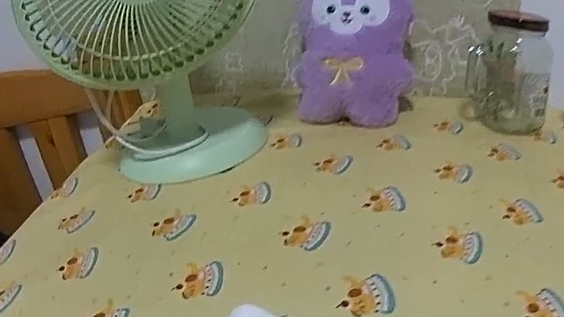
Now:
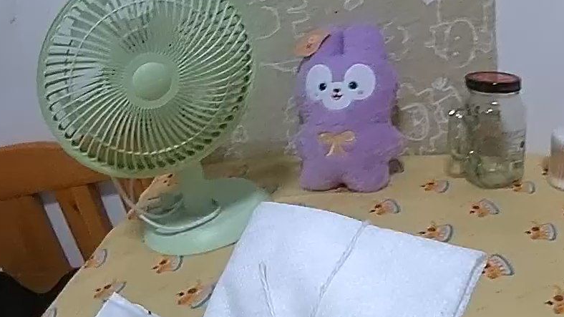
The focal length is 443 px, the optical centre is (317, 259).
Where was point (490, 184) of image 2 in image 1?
[509, 130]
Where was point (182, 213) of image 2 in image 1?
[165, 138]
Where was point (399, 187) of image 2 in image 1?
[408, 125]
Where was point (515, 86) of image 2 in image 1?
[543, 26]
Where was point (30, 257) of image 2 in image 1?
[1, 195]
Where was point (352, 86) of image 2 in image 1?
[364, 11]
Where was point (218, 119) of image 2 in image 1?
[213, 26]
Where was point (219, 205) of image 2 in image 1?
[206, 131]
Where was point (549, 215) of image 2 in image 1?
out of view
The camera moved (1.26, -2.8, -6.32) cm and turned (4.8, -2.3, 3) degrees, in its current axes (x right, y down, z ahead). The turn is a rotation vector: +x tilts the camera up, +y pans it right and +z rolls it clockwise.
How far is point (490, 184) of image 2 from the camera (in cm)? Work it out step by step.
Match in image 1: (509, 130)
Lens distortion: too large to triangulate
Estimated depth ≈ 52.9 cm
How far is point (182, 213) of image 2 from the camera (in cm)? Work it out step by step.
Match in image 1: (165, 138)
Lens distortion: too large to triangulate
Estimated depth ≈ 52.7 cm
